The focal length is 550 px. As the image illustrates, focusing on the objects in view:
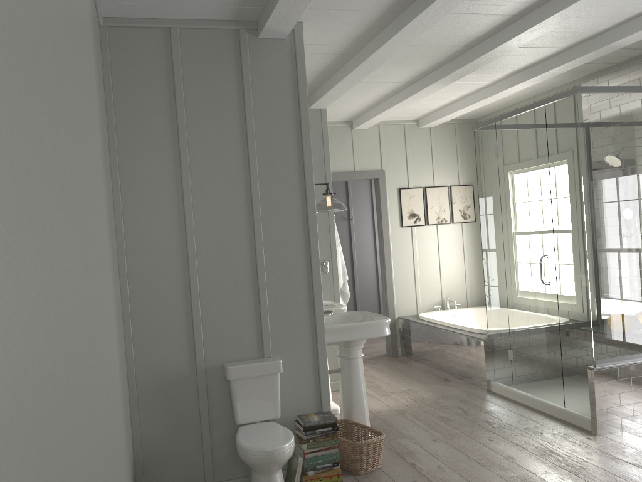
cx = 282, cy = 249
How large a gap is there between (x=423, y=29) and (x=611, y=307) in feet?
7.48

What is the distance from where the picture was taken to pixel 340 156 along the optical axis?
20.9 feet

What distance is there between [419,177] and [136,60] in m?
4.29

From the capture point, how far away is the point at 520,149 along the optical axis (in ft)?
14.2

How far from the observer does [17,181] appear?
65cm

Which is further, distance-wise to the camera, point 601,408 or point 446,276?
point 446,276

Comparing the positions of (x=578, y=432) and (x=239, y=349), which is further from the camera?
(x=578, y=432)

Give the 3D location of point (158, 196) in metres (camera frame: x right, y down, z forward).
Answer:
(-0.71, -0.31, 3.16)

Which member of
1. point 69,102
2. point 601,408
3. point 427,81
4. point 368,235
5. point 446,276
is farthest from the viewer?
point 368,235

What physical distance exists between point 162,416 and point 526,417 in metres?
2.76

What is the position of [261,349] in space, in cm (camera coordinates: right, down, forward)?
(-13, 60, 331)

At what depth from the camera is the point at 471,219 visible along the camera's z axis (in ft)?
22.3

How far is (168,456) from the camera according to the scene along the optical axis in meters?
3.17

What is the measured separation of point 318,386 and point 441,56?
266 centimetres

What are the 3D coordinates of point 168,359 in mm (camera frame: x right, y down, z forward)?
(-649, 627, 3173)

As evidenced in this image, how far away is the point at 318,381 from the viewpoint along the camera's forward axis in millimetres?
3394

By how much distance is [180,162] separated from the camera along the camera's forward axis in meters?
3.19

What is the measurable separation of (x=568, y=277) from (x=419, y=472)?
1.77m

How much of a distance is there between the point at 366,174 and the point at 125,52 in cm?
382

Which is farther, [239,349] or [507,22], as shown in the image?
[507,22]

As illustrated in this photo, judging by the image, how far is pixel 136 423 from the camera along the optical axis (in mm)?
3124

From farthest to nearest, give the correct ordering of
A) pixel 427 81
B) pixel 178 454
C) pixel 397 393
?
pixel 397 393 > pixel 427 81 > pixel 178 454

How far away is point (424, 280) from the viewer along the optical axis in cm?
665
